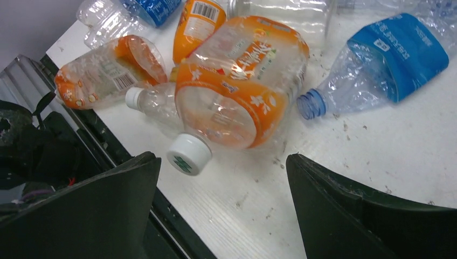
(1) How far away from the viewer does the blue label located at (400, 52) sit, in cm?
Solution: Maybe 24.5 cm.
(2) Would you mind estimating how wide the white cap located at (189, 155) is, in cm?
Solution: I'd estimate 2.9 cm.
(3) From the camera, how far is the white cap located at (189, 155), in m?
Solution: It's roughly 0.170 m from the lens.
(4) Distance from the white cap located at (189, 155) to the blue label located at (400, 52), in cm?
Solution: Best guess: 24.6 cm.
